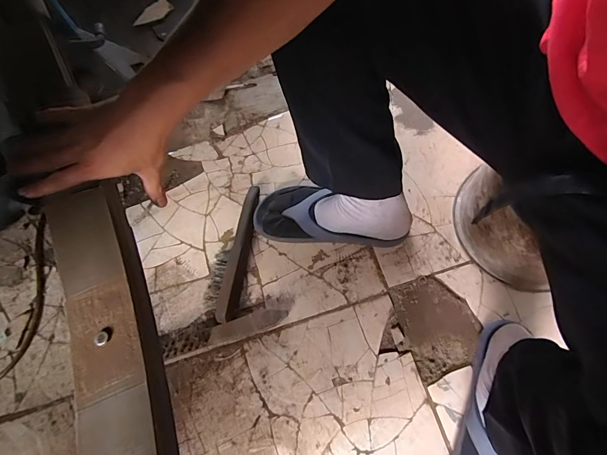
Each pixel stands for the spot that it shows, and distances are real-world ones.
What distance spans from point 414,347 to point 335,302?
0.443ft

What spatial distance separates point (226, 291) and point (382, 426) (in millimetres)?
296

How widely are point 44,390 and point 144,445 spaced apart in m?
0.379

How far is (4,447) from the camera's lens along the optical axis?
1.727 ft

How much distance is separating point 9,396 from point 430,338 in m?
0.628

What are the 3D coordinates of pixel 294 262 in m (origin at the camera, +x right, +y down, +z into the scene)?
(-0.014, 0.057, 0.608)

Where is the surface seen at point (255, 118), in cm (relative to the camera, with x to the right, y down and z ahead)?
(-9.5, -21.9, 73.9)

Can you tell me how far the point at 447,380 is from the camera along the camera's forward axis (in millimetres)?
516

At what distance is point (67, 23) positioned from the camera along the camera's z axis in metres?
0.625

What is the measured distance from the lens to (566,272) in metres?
0.286

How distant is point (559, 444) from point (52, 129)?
0.515 meters

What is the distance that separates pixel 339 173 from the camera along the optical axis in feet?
1.597

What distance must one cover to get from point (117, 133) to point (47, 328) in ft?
1.373

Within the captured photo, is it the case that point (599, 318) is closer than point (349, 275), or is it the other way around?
point (599, 318)

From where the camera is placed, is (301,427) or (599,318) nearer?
(599,318)

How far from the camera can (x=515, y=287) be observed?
1.783 ft

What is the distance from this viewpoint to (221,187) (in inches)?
27.02

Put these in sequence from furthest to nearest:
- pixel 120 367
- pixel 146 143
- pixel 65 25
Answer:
pixel 65 25 > pixel 146 143 > pixel 120 367

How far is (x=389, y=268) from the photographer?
584 mm

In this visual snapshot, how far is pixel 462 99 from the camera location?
462 mm

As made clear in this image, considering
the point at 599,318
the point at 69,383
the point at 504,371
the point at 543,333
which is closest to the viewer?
the point at 599,318

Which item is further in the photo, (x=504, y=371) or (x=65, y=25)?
(x=65, y=25)

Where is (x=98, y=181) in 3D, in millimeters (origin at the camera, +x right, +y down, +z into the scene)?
(-211, -48, 389)
